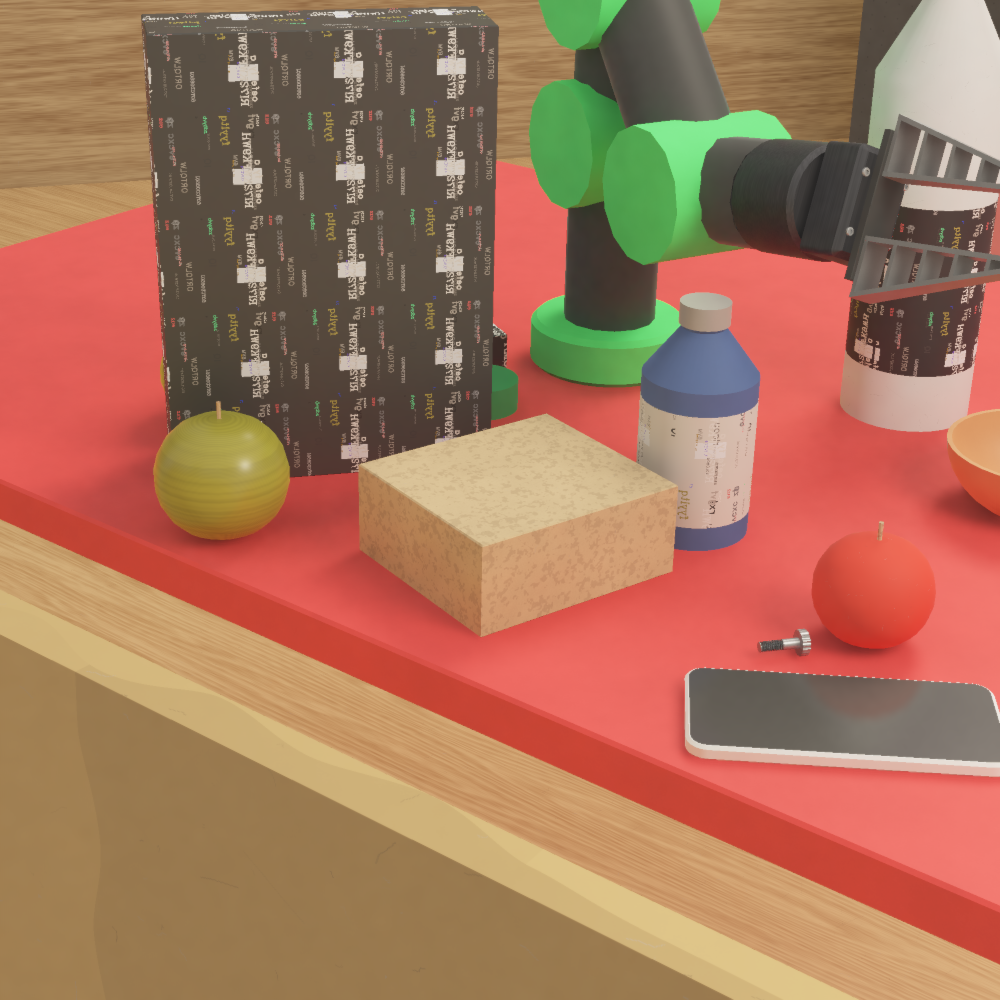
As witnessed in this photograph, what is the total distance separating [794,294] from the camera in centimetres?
150.0

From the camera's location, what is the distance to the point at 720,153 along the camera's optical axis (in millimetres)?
1118

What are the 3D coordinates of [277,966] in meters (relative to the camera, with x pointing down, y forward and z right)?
(0.149, 0.588, -0.071)

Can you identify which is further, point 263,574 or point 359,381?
point 359,381

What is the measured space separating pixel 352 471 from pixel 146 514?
5.35 inches

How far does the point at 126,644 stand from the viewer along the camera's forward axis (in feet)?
7.351

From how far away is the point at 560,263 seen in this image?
155.8 centimetres

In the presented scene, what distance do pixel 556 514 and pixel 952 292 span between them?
0.368 m

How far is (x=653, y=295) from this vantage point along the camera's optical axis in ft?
4.350

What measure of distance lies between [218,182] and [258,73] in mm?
68

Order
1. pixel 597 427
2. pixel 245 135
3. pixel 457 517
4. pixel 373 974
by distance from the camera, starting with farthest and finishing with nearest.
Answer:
pixel 597 427 → pixel 245 135 → pixel 457 517 → pixel 373 974

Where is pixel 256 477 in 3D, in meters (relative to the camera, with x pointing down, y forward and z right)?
(-0.013, 1.053, -0.139)

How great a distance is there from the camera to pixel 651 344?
130.3 cm

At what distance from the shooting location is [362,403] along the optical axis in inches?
45.50

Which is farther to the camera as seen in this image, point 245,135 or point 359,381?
point 359,381

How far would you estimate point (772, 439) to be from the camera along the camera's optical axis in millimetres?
1237

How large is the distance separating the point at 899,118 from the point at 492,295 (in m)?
0.269
